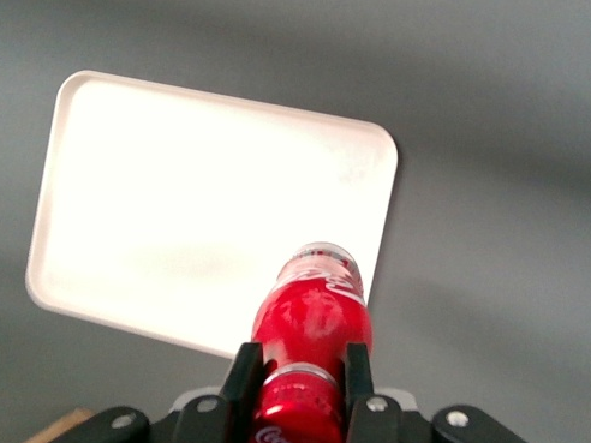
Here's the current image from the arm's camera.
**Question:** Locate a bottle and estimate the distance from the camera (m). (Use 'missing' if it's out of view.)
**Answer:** 312,323, 0.155 m

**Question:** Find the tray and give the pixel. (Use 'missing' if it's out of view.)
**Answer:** 177,223

